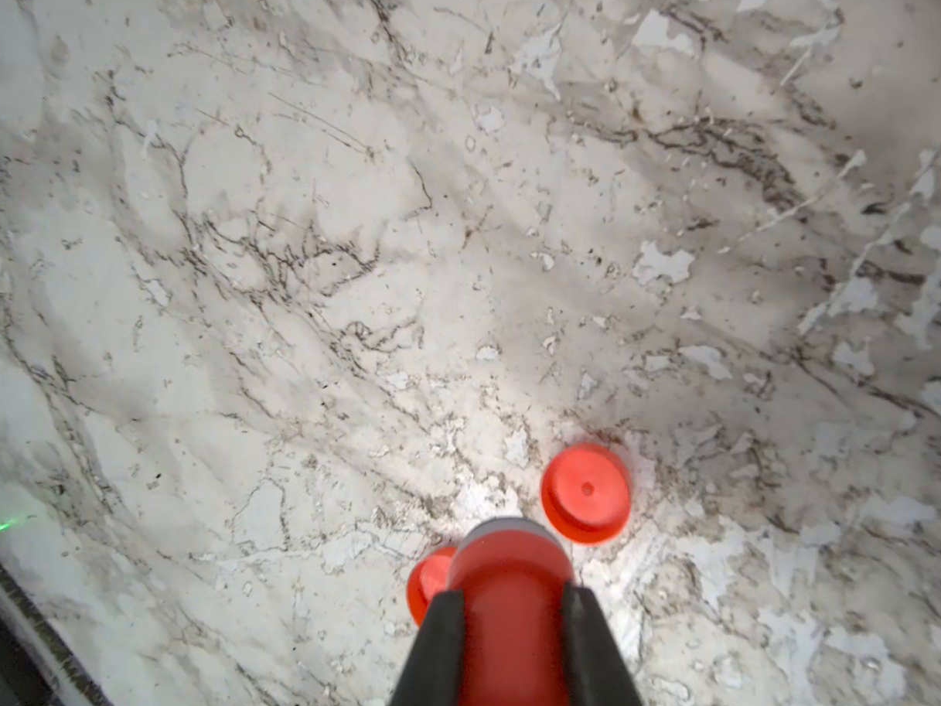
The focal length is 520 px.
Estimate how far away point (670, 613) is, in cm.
15.0
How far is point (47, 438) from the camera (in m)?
0.24
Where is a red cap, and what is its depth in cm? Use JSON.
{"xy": [584, 480], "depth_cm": 15.4}
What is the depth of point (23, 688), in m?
0.23
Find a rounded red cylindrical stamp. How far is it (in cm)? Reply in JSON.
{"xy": [513, 567], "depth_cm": 9.1}
